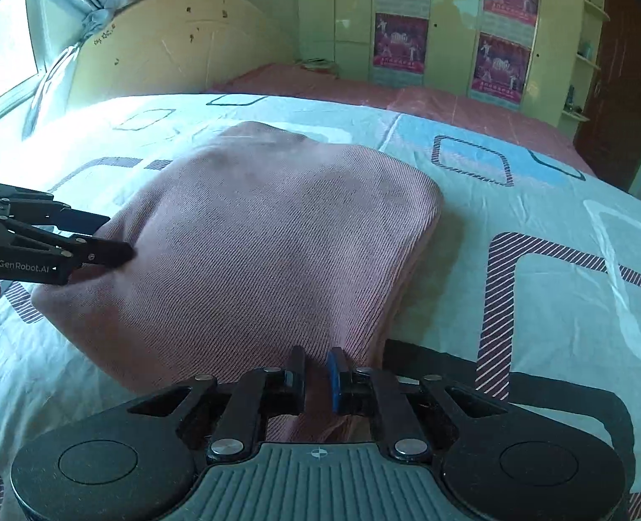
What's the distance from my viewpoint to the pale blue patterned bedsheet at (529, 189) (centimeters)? It's about 30.6 cm away.
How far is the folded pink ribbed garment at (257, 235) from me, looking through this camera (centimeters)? 19.5 cm from the camera.
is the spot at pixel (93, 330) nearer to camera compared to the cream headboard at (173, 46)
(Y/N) Y
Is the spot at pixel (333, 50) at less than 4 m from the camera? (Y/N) Y
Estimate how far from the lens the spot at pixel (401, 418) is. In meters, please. It's roughly 0.064 m from the lens.
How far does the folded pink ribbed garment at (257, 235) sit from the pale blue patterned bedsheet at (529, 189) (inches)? Around 12.5 in.
